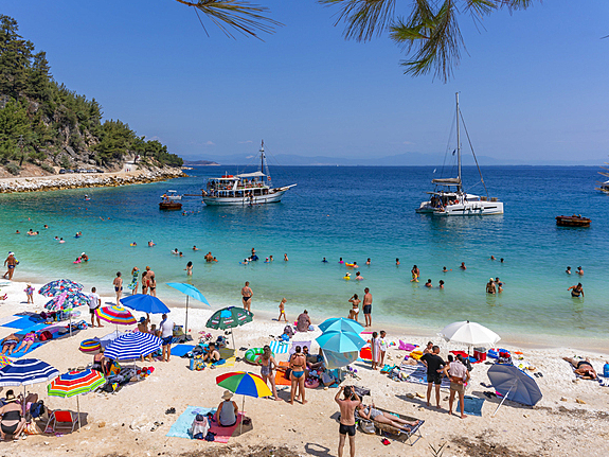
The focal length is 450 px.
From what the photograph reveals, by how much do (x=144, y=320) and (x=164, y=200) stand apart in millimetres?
43342

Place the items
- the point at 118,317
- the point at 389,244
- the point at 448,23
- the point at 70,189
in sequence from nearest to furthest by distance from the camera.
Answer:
the point at 448,23 → the point at 118,317 → the point at 389,244 → the point at 70,189

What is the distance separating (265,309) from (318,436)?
10151 mm

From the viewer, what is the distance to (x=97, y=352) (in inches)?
445

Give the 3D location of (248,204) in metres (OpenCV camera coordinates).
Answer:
(-8.07, -3.37, 62.68)

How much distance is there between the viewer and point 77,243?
1241 inches

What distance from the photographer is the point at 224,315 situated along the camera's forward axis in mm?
13264

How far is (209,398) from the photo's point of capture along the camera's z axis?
31.1ft

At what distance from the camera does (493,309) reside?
762 inches

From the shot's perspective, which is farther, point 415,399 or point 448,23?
point 415,399

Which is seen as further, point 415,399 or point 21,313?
point 21,313

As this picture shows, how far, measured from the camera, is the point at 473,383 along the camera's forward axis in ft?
36.4

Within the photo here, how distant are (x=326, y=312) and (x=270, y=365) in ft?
28.3

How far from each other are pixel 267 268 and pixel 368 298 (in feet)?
35.4

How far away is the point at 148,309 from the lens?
1124cm

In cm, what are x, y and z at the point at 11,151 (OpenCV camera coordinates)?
(-5078, -1330, 7411)

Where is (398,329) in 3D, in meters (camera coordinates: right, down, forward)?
(3.25, 3.54, 16.03)

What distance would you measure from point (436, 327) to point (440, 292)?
524cm

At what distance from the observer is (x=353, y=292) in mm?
21191

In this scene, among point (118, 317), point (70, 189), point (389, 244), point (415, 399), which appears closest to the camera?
point (415, 399)

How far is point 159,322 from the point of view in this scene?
1440 centimetres

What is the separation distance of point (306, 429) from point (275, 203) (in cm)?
6485

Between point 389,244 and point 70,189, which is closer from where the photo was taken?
point 389,244
